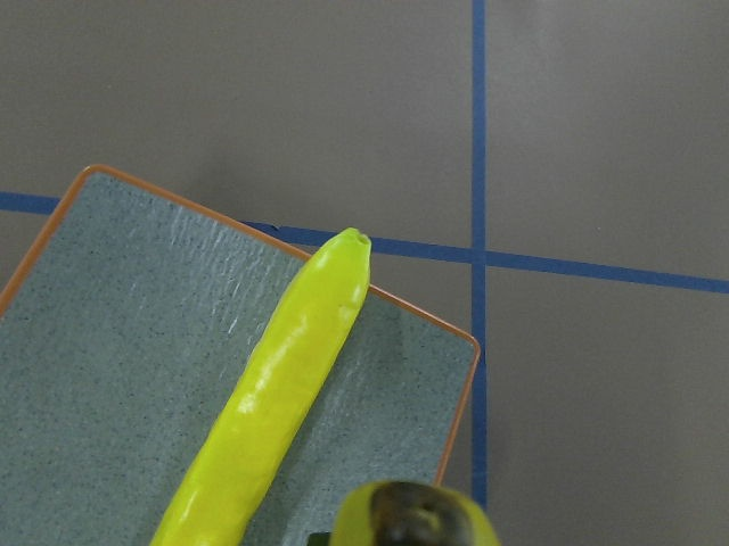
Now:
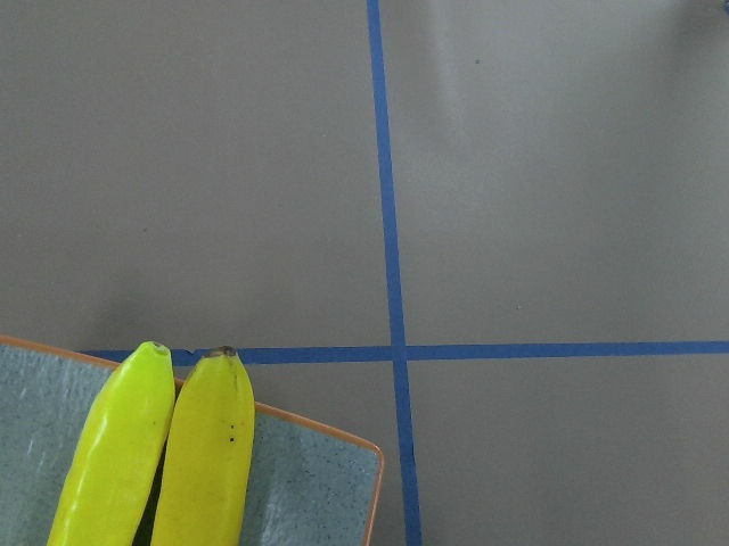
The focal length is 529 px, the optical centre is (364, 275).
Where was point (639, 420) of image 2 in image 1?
[698, 352]
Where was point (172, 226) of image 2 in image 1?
[263, 98]
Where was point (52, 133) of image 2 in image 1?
out of view
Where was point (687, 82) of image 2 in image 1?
out of view
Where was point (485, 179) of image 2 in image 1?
[576, 94]
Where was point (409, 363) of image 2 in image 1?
[487, 268]
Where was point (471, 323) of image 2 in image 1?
[549, 237]
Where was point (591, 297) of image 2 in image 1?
[666, 227]
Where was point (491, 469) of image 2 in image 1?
[556, 379]
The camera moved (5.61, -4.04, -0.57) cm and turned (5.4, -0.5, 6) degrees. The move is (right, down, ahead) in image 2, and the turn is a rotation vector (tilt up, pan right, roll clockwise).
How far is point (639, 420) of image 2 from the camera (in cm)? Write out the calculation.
Match in image 1: (698, 352)
Lens distortion: small
With the camera's turn undone = (698, 352) rotated by (-5.4, 0.5, -6) degrees = (719, 368)
Disparity in x = 719 − 639 = 80 px
Pixels from centre = 719 − 364 = 355 px
Depth = (focal length × move right − pixels from centre × move ahead) / disparity = (529 × 5.61 − 355 × (-0.57)) / 80 = (2967.69 − (-202.35)) / 80 = 3170.04 / 80 = 39.6 cm
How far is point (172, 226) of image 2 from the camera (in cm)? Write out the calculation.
Match in image 1: (263, 98)
Lens distortion: small
With the camera's turn undone = (263, 98) rotated by (-5.4, 0.5, -6) degrees = (255, 163)
Disparity in x = 255 − 172 = 83 px
Pixels from centre = 255 − 364 = -109 px
Depth = (focal length × move right − pixels from centre × move ahead) / disparity = (529 × 5.61 − (-109) × (-0.57)) / 83 = (2967.69 − 62.13) / 83 = 2905.56 / 83 = 35.0 cm
